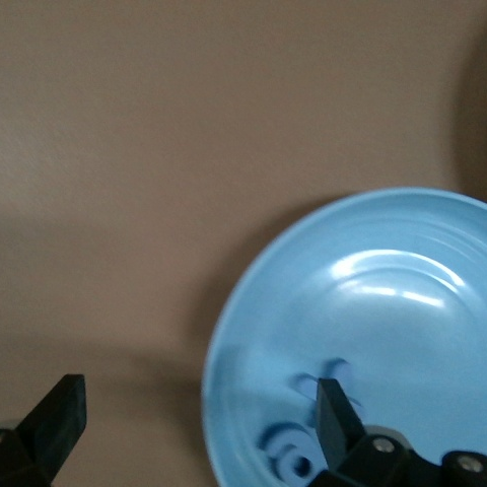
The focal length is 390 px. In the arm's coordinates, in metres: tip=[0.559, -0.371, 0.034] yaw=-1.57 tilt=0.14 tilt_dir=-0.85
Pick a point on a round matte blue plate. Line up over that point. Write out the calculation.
Round matte blue plate: at (407, 294)
Where the gripper would land: (200, 385)
Offset right in the picture: about 0.111 m
Offset up in the picture: about 0.036 m
Picture right, in the arm's axes = (cos(yaw), sin(yaw)) = (cos(-1.57), sin(-1.57)) = (0.001, -1.000)
Picture up, in the arm's axes = (-sin(yaw), cos(yaw)) = (1.000, 0.001)
Move = offset right * picture right + offset up * picture up = 0.111 * (0.001, -1.000) + 0.036 * (1.000, 0.001) = (0.036, -0.111) m
Target = tip + move = (0.559, -0.371) + (0.036, -0.111) = (0.595, -0.482) m
Length of the move = sqrt(0.036^2 + (-0.111)^2) = 0.117 m
Lined up before moving (within 0.02 m)? 0.117 >= 0.02, so no
